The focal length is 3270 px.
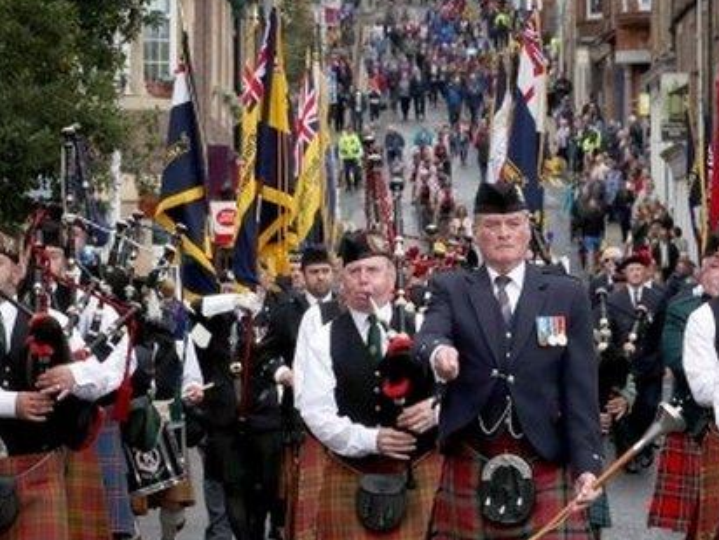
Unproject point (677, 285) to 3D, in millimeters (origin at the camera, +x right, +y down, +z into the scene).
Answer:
(2371, 118, 24315)

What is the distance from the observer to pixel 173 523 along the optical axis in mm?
17583

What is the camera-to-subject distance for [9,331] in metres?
12.1

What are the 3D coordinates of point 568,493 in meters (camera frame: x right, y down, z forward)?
(0.72, 0.77, 11.27)

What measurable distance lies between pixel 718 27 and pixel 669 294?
1469 inches

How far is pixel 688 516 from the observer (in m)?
14.5

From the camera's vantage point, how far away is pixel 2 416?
473 inches

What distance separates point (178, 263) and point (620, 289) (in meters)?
8.06

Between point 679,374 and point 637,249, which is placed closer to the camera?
point 679,374

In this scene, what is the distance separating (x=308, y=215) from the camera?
2826cm

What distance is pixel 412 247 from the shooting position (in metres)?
28.7

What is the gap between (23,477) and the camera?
12149 mm

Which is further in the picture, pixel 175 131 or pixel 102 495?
pixel 175 131

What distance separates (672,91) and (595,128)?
26.5ft

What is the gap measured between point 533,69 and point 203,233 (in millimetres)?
2646

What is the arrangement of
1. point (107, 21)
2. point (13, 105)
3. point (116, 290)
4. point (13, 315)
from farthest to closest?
1. point (107, 21)
2. point (13, 105)
3. point (116, 290)
4. point (13, 315)

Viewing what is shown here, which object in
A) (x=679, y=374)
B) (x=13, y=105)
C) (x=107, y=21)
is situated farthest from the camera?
(x=107, y=21)

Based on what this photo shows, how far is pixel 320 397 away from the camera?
41.6 ft

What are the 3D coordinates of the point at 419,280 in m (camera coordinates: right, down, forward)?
(0.41, 0.07, 22.55)

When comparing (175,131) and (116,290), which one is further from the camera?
(175,131)

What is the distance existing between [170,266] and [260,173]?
417 cm

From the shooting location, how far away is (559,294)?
37.2 ft

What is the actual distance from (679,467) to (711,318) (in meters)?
2.22
